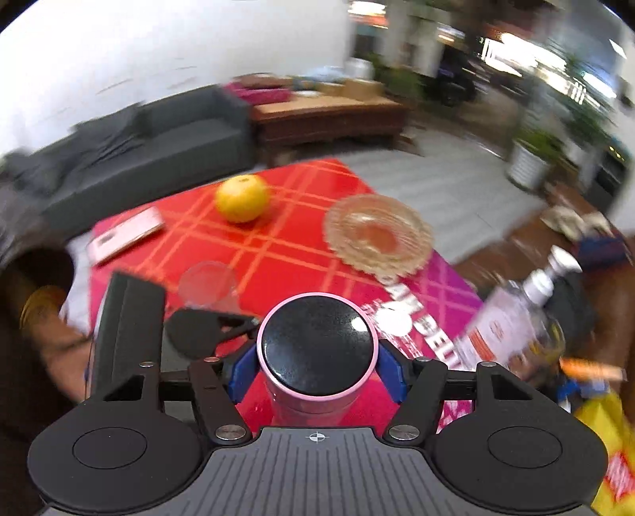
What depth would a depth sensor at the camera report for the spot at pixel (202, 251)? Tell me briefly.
It's 495 mm away.

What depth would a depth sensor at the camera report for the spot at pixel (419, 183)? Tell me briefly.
It's 2087 mm away.

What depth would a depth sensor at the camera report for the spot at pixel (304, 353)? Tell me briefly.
It's 133 mm away.

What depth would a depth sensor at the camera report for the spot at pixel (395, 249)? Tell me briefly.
It's 517 mm away.

